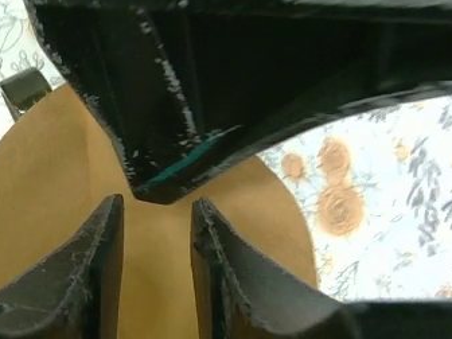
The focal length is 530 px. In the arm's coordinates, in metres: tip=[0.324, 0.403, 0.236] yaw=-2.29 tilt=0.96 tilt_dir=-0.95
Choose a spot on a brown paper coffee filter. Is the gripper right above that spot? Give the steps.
Brown paper coffee filter: at (71, 172)
Where the gripper would land: (155, 209)
Gap right in the image ≈ -0.023 m
Gap up in the image ≈ 0.011 m
Image right, in the arm's axes = (cos(yaw), sin(yaw)) = (cos(-2.29), sin(-2.29)) = (-0.659, -0.752)
Image up, in the arm's axes = (-sin(yaw), cos(yaw)) = (0.752, -0.659)
Move = gap right × image right + gap up × image up = -0.023 × (-0.659, -0.752) + 0.011 × (0.752, -0.659) = (0.023, 0.010) m
Target = tip + move = (0.324, 0.403) + (0.023, 0.010) = (0.347, 0.413) m
Distance to move = √(0.023² + 0.010²) = 0.025 m
Lined up (within 0.02 m)? 0.025 ≥ 0.02, so no
